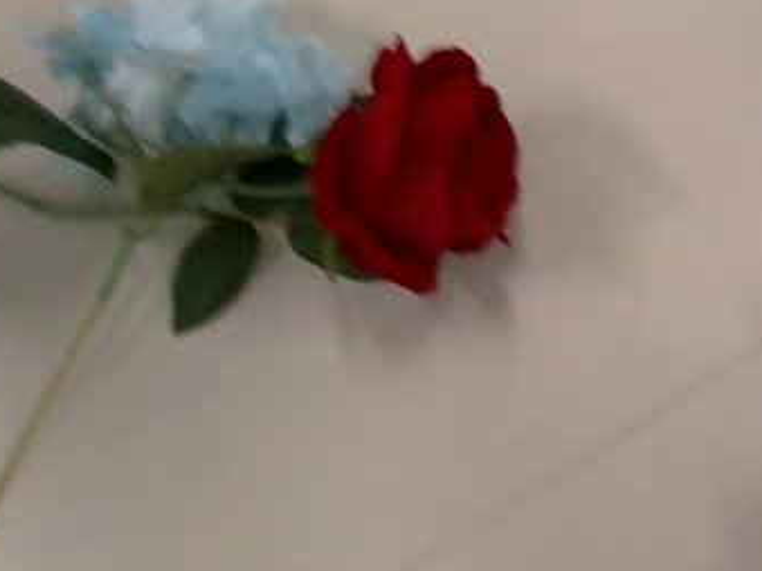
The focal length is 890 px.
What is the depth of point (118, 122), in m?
0.36
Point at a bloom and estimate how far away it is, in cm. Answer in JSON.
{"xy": [176, 59], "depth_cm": 33.9}
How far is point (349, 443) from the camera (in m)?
0.34
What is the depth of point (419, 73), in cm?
30.7
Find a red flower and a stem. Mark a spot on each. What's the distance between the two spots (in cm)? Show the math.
Red flower: pixel (428, 160), depth ~ 29.3 cm
Stem: pixel (118, 270), depth ~ 41.2 cm
Gap in the image plane ~ 14.5 cm
Depth gap = 41.2 - 29.3 = 11.9 cm
Straight-line distance = sqrt(gap in the image plane**2 + depth gap**2) = sqrt(14.5**2 + 11.9**2) = 18.8 cm
